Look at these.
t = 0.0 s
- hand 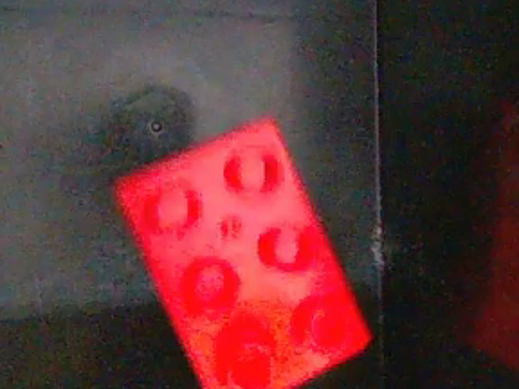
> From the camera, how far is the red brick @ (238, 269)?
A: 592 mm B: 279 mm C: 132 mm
C
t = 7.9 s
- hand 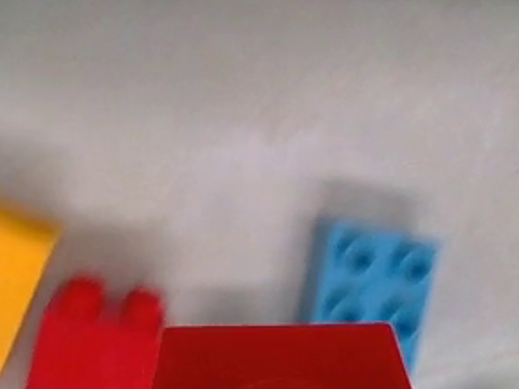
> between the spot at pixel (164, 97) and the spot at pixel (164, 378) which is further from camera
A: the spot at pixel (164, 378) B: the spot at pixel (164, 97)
B
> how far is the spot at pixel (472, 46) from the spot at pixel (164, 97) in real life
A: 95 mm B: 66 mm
A
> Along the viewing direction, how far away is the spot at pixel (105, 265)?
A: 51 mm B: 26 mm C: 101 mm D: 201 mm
D
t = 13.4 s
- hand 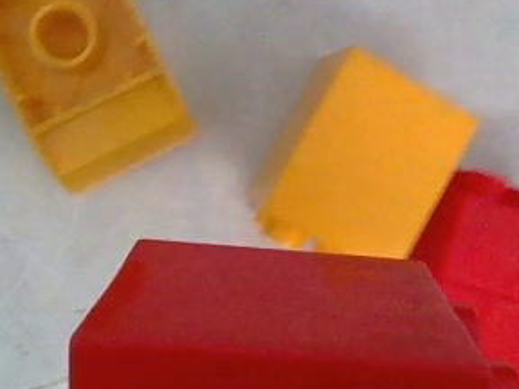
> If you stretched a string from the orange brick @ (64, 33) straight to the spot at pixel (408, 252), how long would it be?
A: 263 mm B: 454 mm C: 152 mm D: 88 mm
D
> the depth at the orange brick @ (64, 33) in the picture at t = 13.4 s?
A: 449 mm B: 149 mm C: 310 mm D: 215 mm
B
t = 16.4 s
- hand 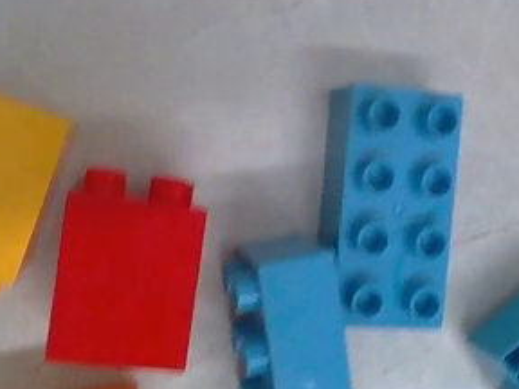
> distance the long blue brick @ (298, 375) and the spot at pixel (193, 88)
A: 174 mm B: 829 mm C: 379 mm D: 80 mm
D
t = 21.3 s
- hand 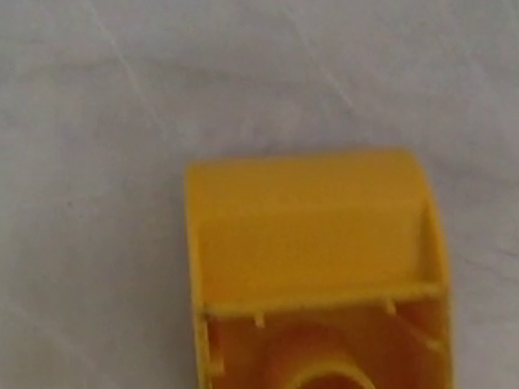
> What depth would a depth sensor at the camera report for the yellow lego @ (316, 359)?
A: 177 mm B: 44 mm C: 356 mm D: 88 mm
D
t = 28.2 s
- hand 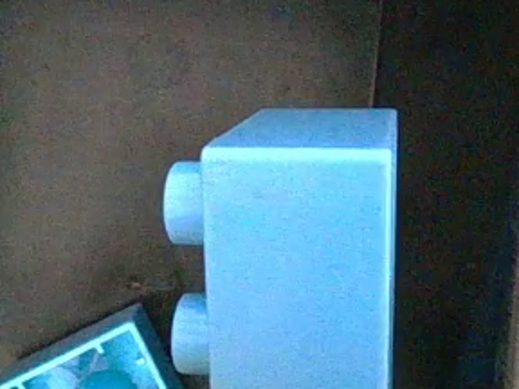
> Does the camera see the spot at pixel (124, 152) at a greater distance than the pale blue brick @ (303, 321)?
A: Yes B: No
A
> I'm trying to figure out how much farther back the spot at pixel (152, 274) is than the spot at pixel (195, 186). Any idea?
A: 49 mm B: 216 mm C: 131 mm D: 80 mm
D
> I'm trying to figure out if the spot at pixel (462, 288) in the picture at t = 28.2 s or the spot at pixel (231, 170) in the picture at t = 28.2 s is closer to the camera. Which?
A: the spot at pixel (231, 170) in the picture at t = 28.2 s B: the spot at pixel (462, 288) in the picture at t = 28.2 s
A
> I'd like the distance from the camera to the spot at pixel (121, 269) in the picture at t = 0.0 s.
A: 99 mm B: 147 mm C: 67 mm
B
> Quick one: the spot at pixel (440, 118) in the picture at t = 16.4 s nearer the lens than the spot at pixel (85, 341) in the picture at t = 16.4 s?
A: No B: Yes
A
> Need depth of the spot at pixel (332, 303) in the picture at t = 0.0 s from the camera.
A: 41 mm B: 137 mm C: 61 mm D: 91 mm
B
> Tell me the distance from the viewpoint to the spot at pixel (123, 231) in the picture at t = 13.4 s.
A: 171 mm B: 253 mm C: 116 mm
A
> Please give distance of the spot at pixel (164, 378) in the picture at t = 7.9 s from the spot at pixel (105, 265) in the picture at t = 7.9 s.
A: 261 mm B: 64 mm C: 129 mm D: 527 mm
C
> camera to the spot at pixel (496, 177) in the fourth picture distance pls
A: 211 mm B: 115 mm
A
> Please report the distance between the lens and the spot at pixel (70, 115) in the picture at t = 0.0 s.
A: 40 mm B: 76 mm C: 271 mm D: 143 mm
D
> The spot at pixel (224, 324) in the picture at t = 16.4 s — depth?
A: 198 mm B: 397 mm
A
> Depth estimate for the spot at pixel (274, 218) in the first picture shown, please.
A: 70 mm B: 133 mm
B
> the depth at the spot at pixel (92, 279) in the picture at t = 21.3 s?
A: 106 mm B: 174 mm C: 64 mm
A
